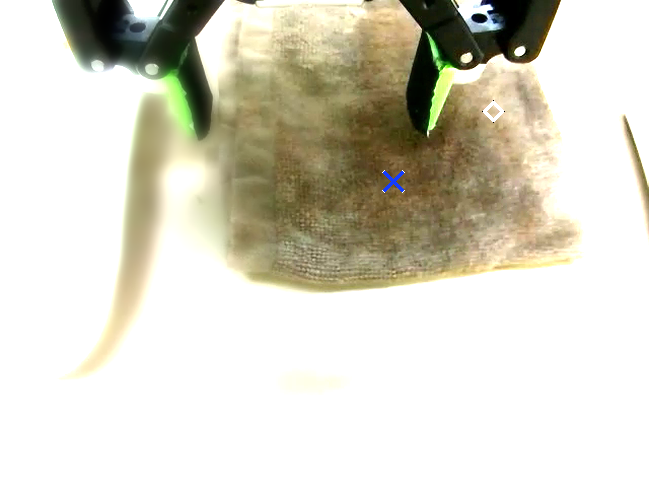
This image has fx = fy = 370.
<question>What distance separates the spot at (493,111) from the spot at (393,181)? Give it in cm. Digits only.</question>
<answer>6.5</answer>
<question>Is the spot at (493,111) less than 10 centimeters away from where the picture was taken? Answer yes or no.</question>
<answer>No.</answer>
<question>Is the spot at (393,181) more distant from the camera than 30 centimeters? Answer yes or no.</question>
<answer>No.</answer>
